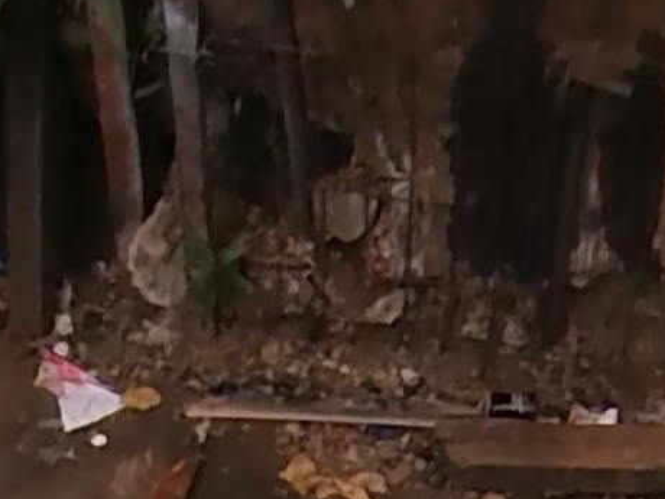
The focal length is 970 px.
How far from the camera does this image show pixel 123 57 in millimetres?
1828

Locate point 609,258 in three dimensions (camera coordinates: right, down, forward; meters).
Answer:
(0.511, 0.016, 1.771)

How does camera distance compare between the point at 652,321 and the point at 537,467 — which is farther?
the point at 652,321

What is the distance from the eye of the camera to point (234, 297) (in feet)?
6.107

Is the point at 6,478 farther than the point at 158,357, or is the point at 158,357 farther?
the point at 158,357

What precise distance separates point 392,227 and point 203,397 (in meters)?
0.473

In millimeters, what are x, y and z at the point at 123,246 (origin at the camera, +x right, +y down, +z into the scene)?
(-425, -4, 2029)

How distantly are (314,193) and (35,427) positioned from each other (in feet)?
2.227

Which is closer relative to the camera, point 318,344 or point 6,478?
point 6,478

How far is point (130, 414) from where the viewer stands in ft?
6.037

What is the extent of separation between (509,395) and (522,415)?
1.90 inches

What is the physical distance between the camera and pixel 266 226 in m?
1.888

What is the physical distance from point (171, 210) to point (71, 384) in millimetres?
392

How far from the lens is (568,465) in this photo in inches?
65.70

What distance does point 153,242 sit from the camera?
1948 millimetres

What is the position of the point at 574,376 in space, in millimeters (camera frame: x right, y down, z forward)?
(460, 242, 1816)

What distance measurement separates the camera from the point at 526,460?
1.692 m

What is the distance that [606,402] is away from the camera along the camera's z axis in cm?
180.3

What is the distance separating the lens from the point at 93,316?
207.3cm

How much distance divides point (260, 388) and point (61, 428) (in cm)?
37.7

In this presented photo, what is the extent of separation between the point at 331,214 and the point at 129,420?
54.1cm
